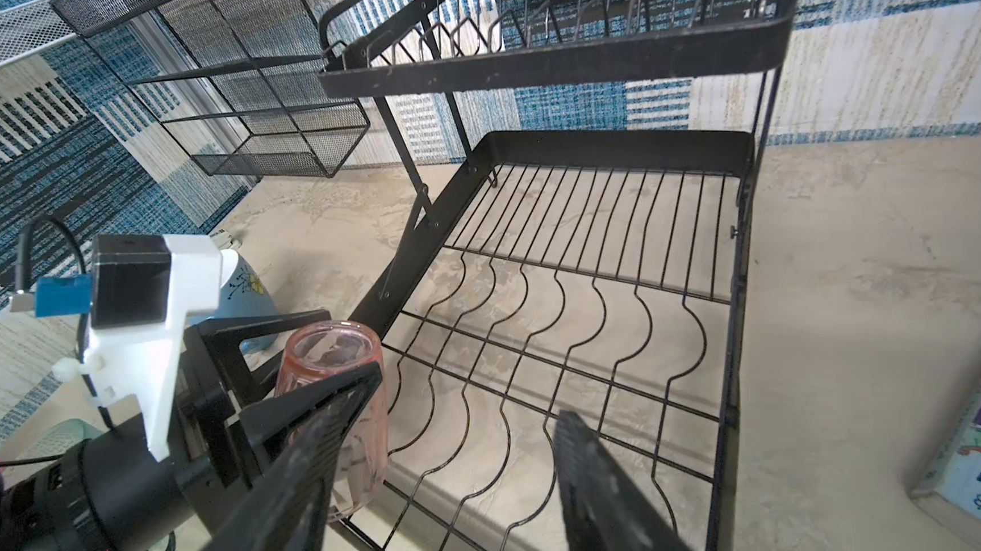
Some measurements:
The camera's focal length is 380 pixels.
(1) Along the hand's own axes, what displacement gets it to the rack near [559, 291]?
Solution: Right by 11.1 centimetres, down by 13.9 centimetres, forward by 24.8 centimetres
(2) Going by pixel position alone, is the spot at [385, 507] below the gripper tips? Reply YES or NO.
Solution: YES
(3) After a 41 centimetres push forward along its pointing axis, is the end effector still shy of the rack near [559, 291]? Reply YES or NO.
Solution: NO
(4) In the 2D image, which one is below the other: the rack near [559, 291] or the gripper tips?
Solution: The gripper tips
